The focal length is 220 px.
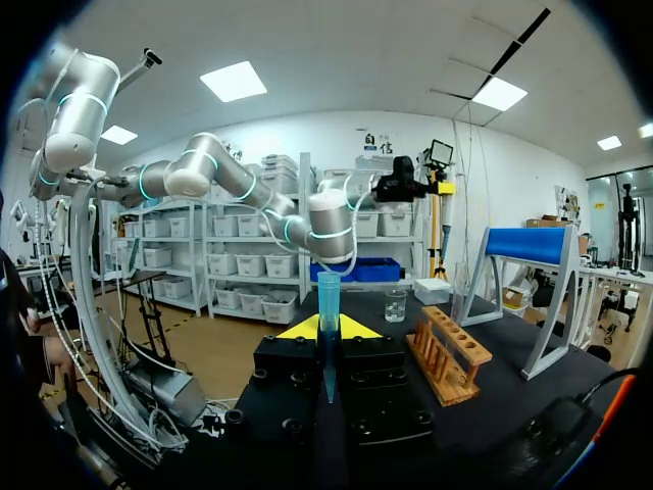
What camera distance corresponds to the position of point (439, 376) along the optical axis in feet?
0.91

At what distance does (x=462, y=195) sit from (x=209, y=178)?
2.88 metres

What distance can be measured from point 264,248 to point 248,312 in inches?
31.84

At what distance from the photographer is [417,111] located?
7.863 feet

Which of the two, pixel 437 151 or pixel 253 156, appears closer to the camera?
pixel 437 151

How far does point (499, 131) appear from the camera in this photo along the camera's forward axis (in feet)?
7.74

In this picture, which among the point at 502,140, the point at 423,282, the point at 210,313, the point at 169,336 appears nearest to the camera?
the point at 423,282

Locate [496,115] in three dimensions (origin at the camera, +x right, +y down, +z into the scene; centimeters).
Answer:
(234.9, -174.5, 199.5)

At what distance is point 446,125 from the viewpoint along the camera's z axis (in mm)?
2435

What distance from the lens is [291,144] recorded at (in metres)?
2.58

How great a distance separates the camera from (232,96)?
1.93 metres

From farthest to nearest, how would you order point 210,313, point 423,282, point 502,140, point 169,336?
point 502,140
point 210,313
point 169,336
point 423,282

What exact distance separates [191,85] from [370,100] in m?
2.18

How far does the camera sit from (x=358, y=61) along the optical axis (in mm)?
1557

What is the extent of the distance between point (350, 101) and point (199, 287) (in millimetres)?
3056

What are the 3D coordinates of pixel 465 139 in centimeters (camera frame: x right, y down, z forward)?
(194.4, -143.4, 242.3)

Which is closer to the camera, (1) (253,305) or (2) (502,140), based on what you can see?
(1) (253,305)

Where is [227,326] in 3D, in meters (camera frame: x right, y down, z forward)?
(-1.123, 0.943, 1.992)

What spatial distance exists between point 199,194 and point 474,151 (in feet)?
10.87

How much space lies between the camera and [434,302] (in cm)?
67.7

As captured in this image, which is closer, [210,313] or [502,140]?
[210,313]

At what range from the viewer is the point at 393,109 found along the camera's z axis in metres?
2.44

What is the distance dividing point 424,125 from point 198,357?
144.04 inches
